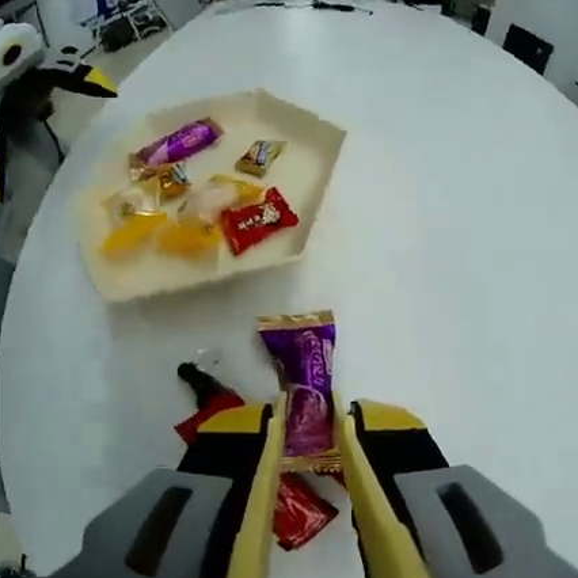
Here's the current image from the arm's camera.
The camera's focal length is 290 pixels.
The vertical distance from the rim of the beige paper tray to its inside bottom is 1.0 in.
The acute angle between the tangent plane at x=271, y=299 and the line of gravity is 90°.
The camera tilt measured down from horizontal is 65°.
